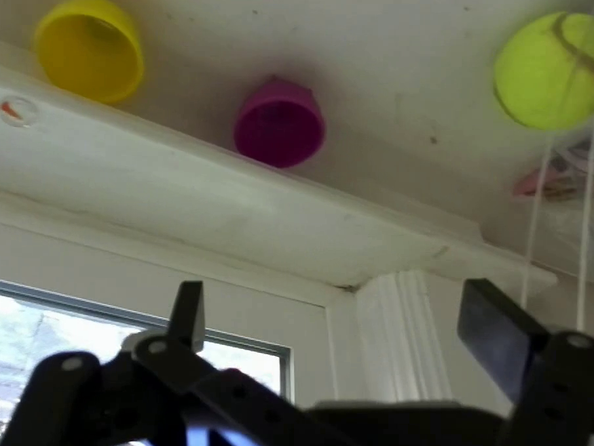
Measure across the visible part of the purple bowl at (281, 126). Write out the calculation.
Physical size ≈ 5.8 cm
Edge pixels: (241, 108), (323, 141)
Apparent size = √((323 − 241)² + (141 − 108)²) = 88 px
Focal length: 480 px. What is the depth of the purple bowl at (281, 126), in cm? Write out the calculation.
Distance = focal length × physical size / apparent size = 480 × 5.8 / 88 = 31.6 cm
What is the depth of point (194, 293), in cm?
14.6
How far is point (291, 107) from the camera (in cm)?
32.5
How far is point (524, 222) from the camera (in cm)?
43.0
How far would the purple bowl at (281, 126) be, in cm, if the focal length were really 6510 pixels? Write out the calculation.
Distance = focal length × physical size / apparent size = 6510 × 5.8 / 88 = 429.1 cm
